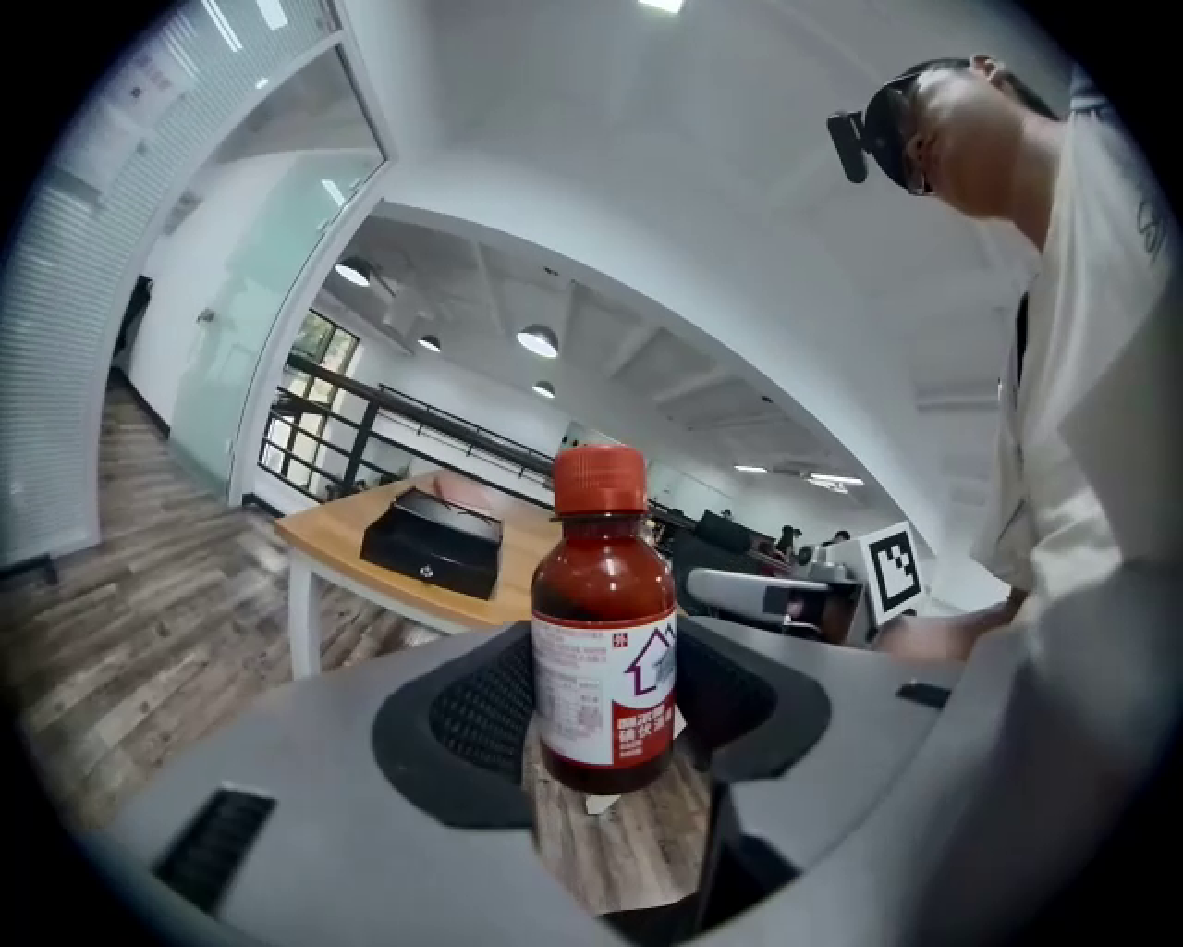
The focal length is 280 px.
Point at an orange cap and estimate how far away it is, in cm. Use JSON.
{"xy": [597, 478], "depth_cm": 9.3}
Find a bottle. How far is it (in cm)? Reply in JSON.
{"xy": [601, 592], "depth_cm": 8.3}
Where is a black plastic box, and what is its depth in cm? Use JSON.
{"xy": [433, 541], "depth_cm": 51.3}
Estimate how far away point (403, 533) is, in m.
0.504
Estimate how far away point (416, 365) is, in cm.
621.9
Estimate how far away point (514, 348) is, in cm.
627.9
